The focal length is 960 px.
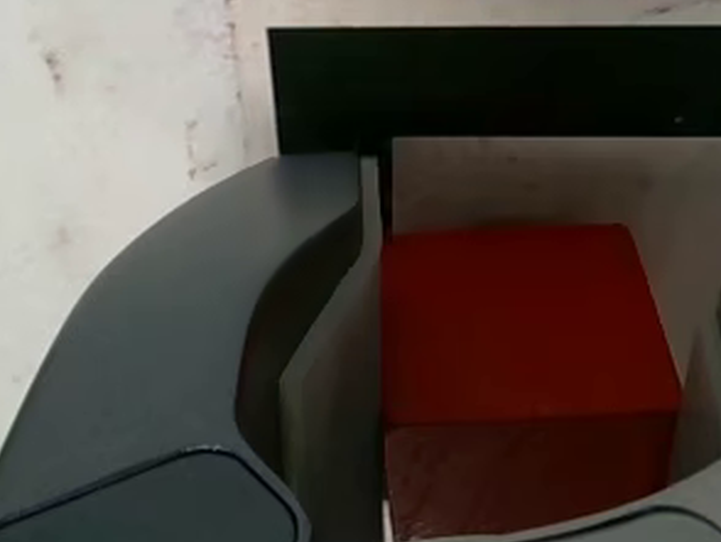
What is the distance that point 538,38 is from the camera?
141mm

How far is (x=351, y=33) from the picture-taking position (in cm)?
14.2

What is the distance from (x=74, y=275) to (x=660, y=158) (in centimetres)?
10.3

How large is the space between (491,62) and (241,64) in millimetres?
38

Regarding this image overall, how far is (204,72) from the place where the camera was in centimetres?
14.7

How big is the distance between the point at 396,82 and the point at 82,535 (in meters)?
0.093

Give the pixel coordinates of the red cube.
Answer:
(523, 322)

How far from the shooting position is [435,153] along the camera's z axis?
154mm

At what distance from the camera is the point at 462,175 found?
156 millimetres

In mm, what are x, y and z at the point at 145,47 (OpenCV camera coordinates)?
(-32, -34, 145)

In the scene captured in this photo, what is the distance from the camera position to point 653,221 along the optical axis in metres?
0.160

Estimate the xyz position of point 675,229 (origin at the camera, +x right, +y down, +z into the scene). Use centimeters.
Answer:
(5.3, -0.7, 16.1)

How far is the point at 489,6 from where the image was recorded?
0.138 meters

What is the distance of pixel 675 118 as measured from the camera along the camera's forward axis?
14.8 cm

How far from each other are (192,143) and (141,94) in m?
0.011
